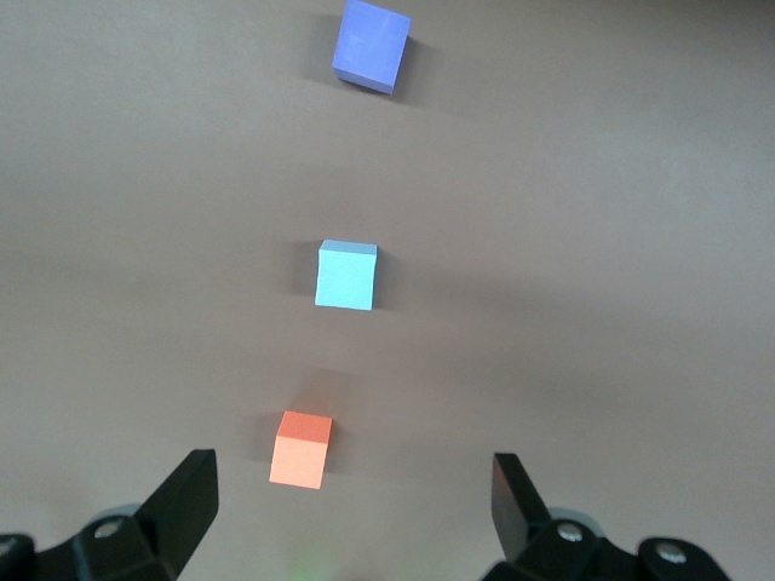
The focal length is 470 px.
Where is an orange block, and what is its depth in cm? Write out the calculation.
Position in the image: (300, 449)
Edge pixels: (294, 486), (306, 414)
Size in the image = √((306 - 294)² + (486 - 414)²) = 73 px
Actual size ≈ 8.3 cm
Distance from the camera = focal length × actual size / size in the image = 470 × 8.3 / 73 = 53.4 cm
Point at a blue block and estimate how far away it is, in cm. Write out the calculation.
Position in the image: (348, 274)
Edge pixels: (317, 272), (375, 278)
Size in the image = √((375 - 317)² + (278 - 272)²) = 58 px
Actual size ≈ 5.9 cm
Distance from the camera = focal length × actual size / size in the image = 470 × 5.9 / 58 = 47.8 cm
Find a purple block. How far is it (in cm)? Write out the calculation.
Position in the image: (372, 45)
Edge pixels: (338, 38), (402, 54)
Size in the image = √((402 - 338)² + (54 - 38)²) = 66 px
Actual size ≈ 6.0 cm
Distance from the camera = focal length × actual size / size in the image = 470 × 6.0 / 66 = 42.7 cm
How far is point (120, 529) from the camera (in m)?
0.107
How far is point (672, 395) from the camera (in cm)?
60.2
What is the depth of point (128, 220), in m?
0.519
